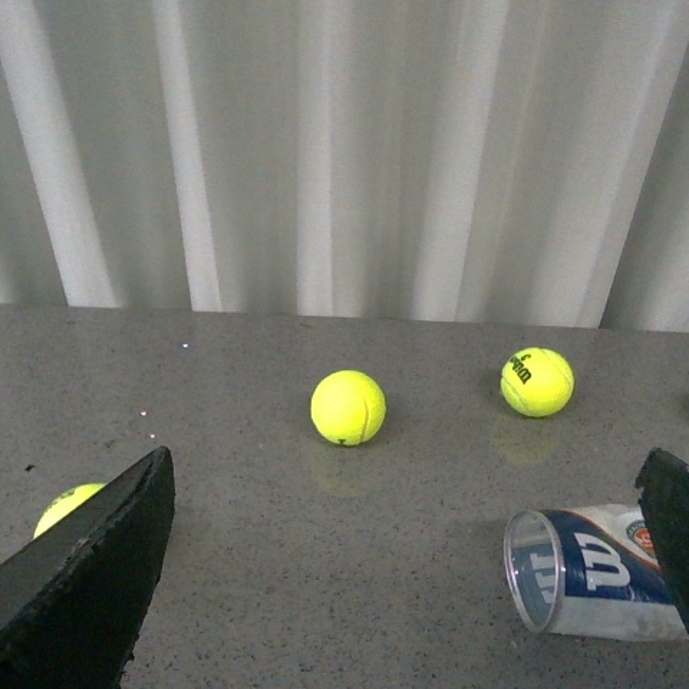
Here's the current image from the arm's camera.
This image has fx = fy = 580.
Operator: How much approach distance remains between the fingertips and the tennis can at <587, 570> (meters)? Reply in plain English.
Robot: In the gripper's forward direction, the gap from the tips to the tennis can at <587, 570> measures 0.129 m.
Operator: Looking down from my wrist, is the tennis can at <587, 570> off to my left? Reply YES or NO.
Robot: NO
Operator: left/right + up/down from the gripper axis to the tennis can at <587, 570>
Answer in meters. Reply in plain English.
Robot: In the tool frame, pointing the fingers straight at the tennis can at <587, 570> calls for a shift of 0.119 m right and 0.185 m down.
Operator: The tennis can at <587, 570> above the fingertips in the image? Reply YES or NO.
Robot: NO.
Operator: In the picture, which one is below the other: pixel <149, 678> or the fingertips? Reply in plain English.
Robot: In the picture, pixel <149, 678> is below the fingertips.
